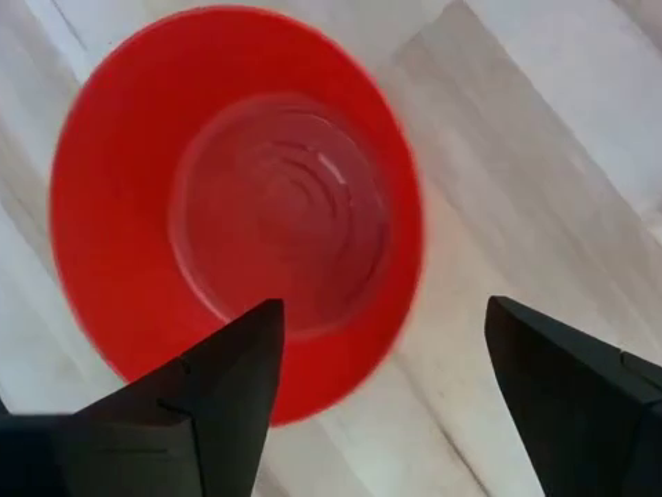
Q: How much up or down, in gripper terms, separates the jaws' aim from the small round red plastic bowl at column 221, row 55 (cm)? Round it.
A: up by 6cm
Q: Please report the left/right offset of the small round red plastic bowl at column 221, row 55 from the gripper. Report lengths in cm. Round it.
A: left by 5cm
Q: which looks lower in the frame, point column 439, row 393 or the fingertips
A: point column 439, row 393
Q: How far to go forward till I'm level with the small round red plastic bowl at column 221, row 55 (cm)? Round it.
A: 5cm
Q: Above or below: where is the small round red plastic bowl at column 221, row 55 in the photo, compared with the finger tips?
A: above
